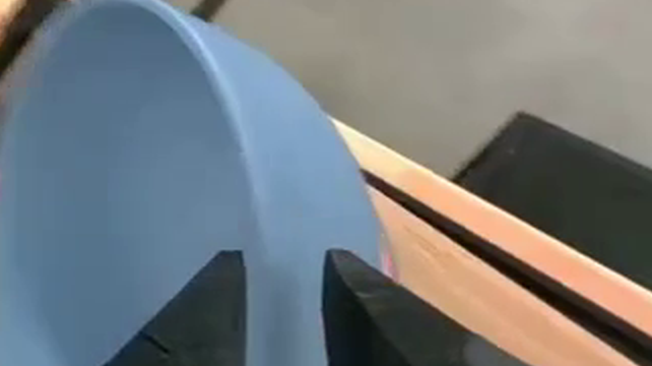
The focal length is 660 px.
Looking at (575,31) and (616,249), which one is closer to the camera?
(616,249)

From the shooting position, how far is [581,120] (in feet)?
4.017

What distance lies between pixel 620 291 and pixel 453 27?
1.073 m

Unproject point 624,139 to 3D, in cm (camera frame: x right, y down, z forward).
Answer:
(49.9, -7.4, 119.1)

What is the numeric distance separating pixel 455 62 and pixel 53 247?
119.5 cm

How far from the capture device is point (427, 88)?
1.334 meters

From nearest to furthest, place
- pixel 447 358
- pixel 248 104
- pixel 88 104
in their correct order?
pixel 447 358 < pixel 248 104 < pixel 88 104

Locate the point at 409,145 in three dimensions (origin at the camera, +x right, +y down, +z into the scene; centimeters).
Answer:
(15.5, -7.3, 130.5)

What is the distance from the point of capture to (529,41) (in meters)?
1.307

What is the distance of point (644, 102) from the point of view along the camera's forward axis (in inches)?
47.47

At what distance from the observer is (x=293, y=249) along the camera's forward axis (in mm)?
128

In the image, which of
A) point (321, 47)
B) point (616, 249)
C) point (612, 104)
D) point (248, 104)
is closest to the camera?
point (248, 104)

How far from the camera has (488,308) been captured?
26.8 cm

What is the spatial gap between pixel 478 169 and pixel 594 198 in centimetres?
11.4

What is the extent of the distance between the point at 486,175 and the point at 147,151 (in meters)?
0.570

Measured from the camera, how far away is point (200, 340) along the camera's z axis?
0.072 metres

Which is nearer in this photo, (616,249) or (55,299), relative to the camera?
(55,299)

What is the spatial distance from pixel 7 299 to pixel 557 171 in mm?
603

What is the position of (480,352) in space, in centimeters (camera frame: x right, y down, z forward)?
(1.6, 1.8, 7.4)

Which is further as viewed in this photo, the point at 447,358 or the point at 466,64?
the point at 466,64

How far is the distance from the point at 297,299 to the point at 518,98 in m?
1.214

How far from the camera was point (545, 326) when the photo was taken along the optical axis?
0.264 metres

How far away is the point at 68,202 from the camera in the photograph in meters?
0.218
